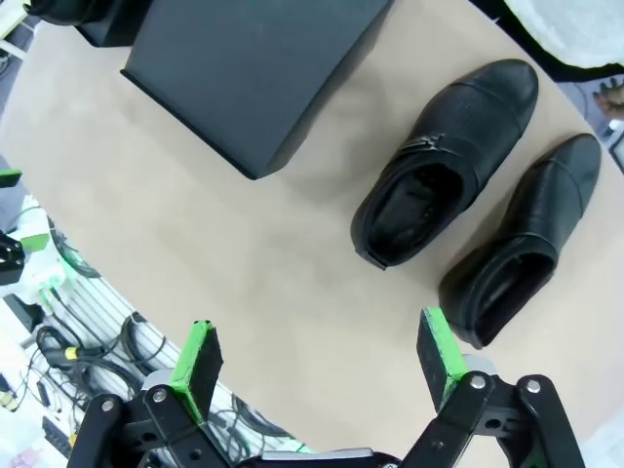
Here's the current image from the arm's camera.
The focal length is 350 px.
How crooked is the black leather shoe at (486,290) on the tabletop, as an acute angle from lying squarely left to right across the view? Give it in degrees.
48
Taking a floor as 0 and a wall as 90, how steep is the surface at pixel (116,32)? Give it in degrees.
85
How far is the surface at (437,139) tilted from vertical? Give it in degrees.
31
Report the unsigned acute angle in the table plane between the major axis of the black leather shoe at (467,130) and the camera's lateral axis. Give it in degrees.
45
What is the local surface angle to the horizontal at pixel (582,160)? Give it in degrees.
11
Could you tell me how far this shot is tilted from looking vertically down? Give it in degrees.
17
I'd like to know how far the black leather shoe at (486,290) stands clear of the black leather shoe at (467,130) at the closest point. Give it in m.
0.040
